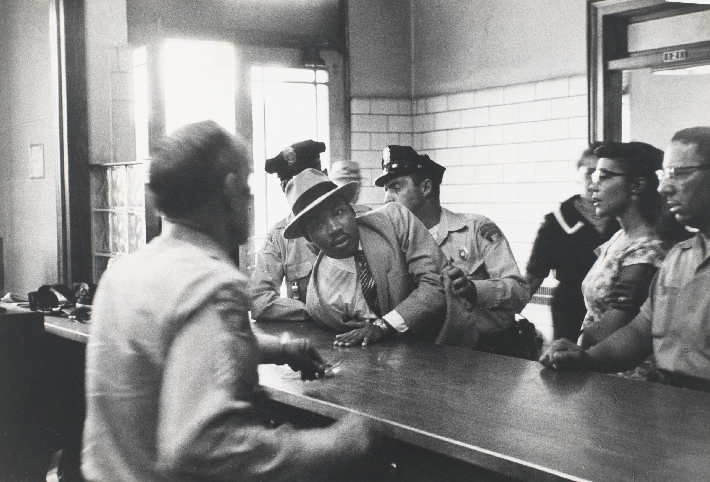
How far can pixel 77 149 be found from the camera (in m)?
5.04

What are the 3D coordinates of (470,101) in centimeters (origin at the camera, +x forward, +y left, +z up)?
(617, -98, 118)

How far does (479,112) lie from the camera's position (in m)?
6.10

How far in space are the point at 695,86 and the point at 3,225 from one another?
16.1ft

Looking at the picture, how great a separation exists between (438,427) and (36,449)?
286 centimetres

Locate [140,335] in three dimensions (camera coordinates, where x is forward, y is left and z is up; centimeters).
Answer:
(135, 40, -18)

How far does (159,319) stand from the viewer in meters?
1.33

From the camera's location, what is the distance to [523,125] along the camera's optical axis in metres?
5.73

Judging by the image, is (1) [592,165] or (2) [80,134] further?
(2) [80,134]

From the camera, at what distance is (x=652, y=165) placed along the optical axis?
2.90 metres

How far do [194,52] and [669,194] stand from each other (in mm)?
4198

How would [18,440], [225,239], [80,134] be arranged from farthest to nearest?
[80,134], [18,440], [225,239]

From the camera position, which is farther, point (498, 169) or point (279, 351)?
point (498, 169)

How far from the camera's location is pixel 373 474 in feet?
6.53

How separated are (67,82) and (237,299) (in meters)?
4.17

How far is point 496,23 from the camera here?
19.6 feet

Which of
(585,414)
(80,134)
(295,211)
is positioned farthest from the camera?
(80,134)

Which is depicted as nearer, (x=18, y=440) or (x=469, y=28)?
(x=18, y=440)

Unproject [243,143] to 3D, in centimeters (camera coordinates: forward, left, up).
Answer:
(156, 24, 21)

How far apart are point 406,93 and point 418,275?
155 inches

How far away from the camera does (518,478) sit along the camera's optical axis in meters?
1.54

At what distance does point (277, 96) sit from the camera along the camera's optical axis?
6.06 meters

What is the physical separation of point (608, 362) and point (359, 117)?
444 centimetres
